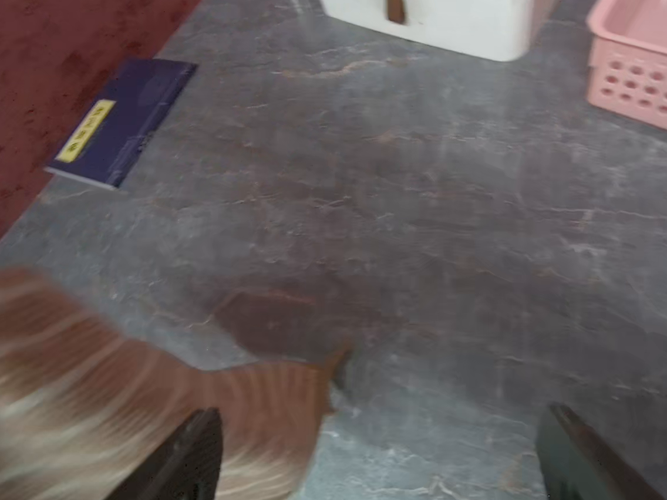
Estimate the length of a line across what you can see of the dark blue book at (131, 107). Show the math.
Real span: about 18.4 cm
Edges: (80, 180), (165, 60)
Span in the image = sqrt((165 - 80)^2 + (180 - 60)^2) = 147 px
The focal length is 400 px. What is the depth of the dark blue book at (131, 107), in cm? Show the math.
Depth = focal length * real span / span in the image = 400 * 18.4 / 147 = 50.1 cm
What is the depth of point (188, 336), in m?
0.358
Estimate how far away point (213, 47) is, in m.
0.550
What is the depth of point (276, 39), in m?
0.527
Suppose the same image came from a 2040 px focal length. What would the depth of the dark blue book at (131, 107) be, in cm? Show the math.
Depth = focal length * real span / span in the image = 2040 * 18.4 / 147 = 255.3 cm
